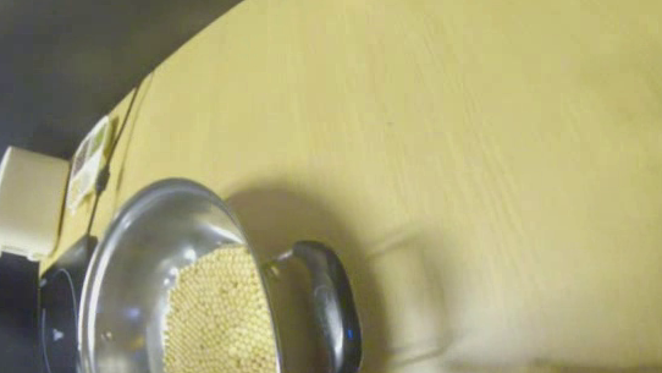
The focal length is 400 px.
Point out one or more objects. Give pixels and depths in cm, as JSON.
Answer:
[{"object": "wooden table", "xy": [561, 166], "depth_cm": 19.2}, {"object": "cooktop", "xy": [58, 350], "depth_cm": 41.7}, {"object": "pot", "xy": [128, 313], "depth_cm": 32.4}]

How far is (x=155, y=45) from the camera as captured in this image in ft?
1.81

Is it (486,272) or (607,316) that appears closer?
(607,316)

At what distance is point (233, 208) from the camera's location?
34.2 cm

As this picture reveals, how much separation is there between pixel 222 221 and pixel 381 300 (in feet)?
0.46

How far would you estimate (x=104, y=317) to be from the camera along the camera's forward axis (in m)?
0.31

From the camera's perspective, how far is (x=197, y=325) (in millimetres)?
315

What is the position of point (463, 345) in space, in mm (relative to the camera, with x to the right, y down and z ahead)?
(72, 97, 188)

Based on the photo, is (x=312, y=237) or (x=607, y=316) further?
(x=312, y=237)

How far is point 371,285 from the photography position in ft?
0.77

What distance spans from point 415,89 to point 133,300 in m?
0.32

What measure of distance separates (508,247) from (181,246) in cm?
26.5

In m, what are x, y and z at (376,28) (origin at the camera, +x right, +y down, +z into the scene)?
(0.037, -0.160, 0.321)

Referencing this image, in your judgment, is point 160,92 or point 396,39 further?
point 160,92

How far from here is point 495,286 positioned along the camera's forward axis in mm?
191

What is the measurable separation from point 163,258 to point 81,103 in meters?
0.50

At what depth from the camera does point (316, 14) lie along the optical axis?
15.14 inches

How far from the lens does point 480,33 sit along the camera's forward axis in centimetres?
25.7
